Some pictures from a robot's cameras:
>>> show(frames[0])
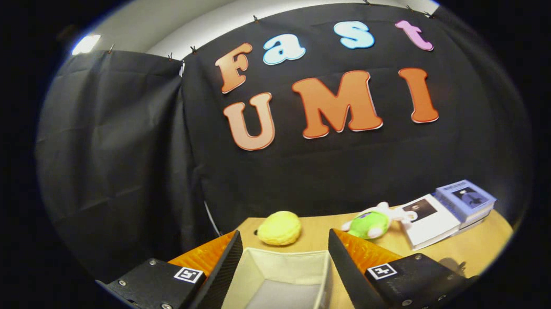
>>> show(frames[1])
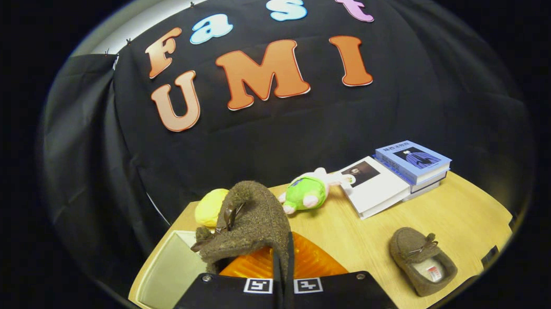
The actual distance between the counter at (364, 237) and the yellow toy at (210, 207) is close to 45.2 cm.
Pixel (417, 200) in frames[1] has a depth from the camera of 34.2 cm.
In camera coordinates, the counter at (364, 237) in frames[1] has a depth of 31.5 cm.
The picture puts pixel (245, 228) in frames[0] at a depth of 76.0 cm.
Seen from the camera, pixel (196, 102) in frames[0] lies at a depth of 99.7 cm.
